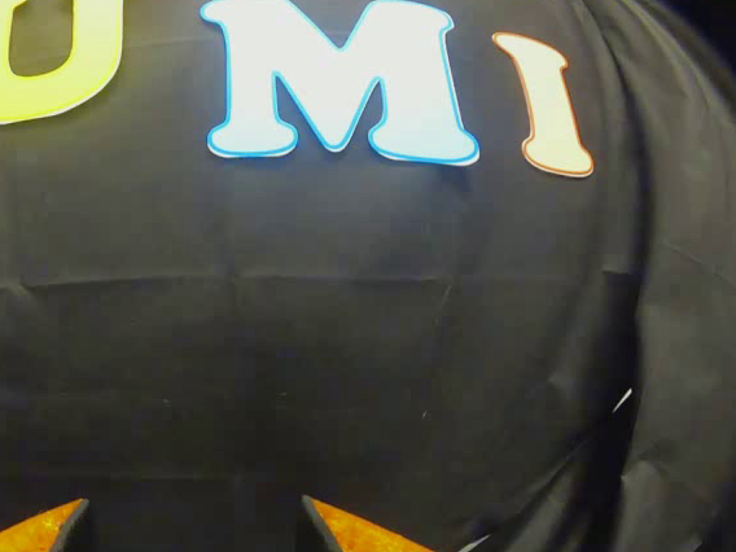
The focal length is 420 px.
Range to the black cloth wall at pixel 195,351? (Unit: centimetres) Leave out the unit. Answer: 51.4
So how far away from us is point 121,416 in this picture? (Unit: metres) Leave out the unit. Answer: 0.492
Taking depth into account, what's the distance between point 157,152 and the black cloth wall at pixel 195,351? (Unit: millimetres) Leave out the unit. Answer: 305
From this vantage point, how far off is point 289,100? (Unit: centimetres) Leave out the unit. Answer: 49.2
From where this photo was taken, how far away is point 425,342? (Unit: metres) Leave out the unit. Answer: 0.605
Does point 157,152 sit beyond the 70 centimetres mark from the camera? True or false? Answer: False
